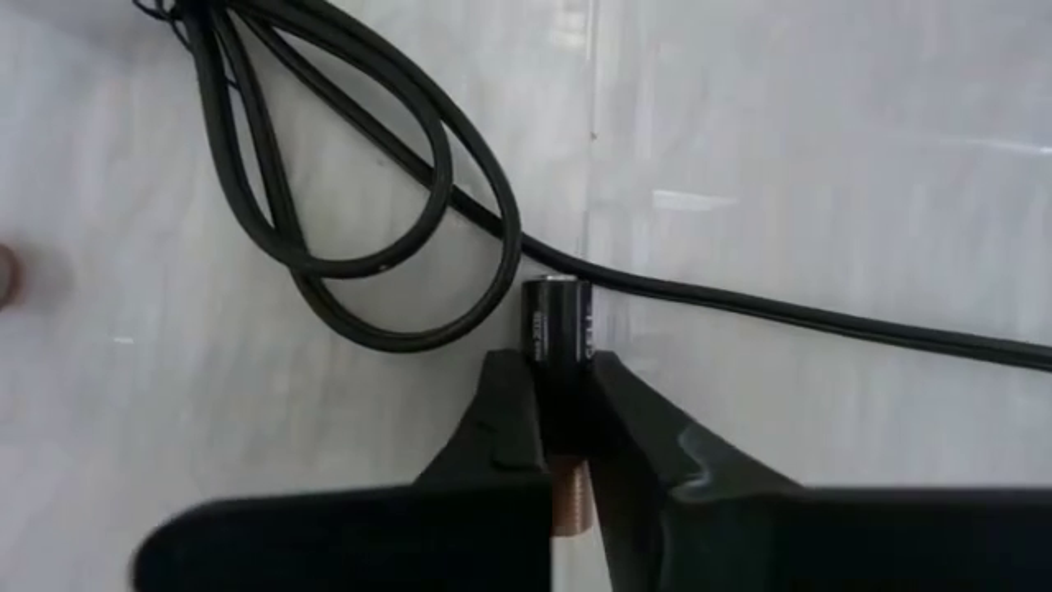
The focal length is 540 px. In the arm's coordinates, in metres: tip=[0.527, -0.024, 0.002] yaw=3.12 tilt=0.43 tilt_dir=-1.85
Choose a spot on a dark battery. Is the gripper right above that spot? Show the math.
Dark battery: at (556, 323)
Where the gripper would land: (576, 386)
Gap right in the image: about -0.006 m
Gap up in the image: about 0.013 m
Image right, in the arm's axes = (cos(yaw), sin(yaw)) = (cos(3.12), sin(3.12)) = (-1.000, 0.022)
Image up, in the arm's axes = (-sin(yaw), cos(yaw)) = (-0.022, -1.000)
Move = gap right * image right + gap up * image up = -0.006 * (-1.000, 0.022) + 0.013 * (-0.022, -1.000) = (0.006, -0.013) m
New position = tip + move = (0.527, -0.024) + (0.006, -0.013) = (0.533, -0.037) m
Length of the move = sqrt(0.006^2 + (-0.013)^2) = 0.014 m
Lined up (within 0.02 m)? 0.014 < 0.02, so yes
